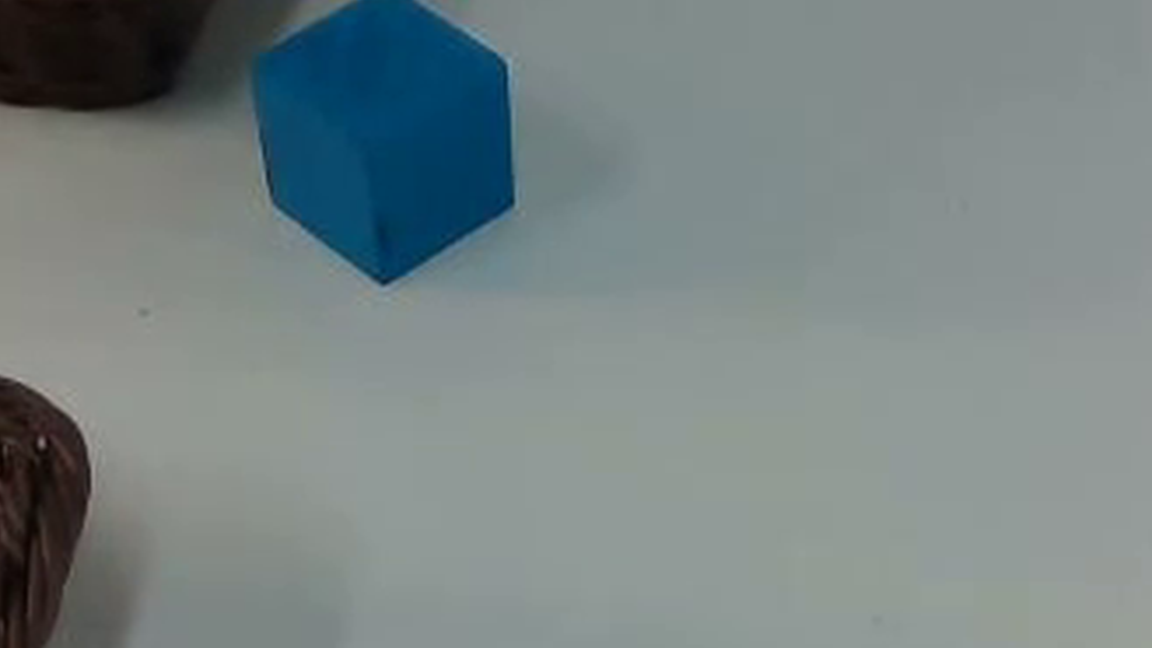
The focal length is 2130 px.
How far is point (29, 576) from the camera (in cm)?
42.7
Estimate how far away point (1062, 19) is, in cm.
64.4
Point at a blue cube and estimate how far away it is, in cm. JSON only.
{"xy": [383, 131], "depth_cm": 53.8}
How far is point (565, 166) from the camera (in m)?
0.604
